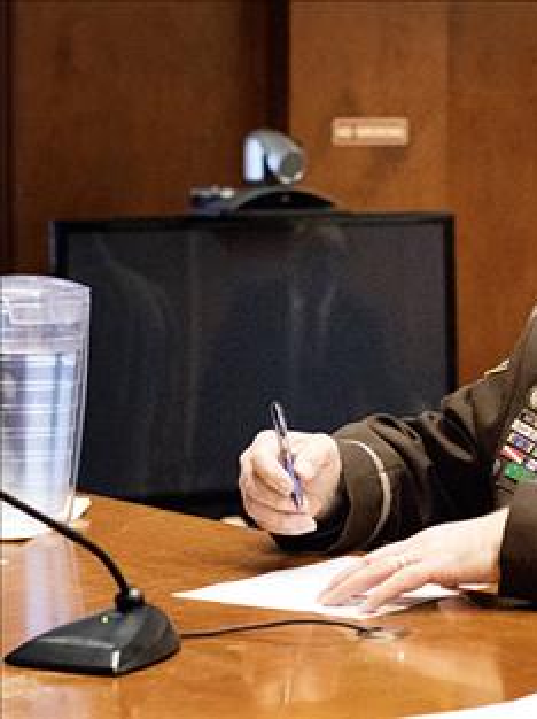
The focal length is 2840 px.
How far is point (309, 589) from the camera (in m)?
2.513
